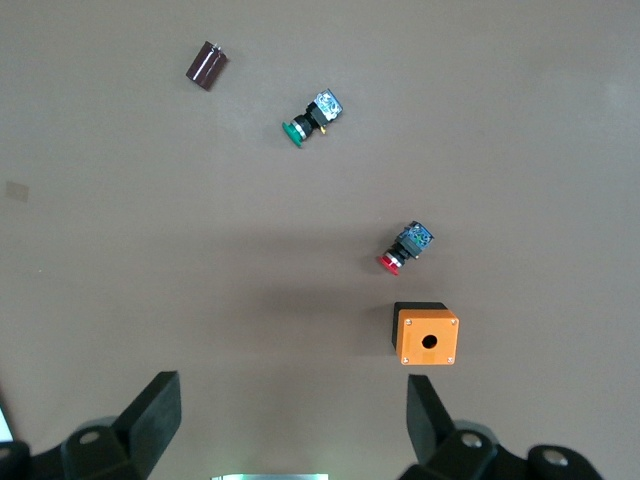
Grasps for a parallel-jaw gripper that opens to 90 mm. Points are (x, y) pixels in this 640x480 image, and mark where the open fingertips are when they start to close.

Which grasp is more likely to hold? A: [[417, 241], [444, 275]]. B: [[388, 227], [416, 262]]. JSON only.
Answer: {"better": "B", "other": "finger_hits_object"}

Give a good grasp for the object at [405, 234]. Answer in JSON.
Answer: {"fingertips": [[388, 222], [418, 266]]}

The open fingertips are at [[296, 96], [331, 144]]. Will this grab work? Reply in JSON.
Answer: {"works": true}

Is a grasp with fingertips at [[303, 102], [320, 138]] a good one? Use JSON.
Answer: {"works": true}

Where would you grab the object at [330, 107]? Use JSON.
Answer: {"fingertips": [[300, 102], [327, 138]]}

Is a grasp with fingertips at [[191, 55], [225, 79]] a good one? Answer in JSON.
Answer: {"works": true}

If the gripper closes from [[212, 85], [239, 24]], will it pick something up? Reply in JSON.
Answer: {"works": false, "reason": "finger_hits_object"}

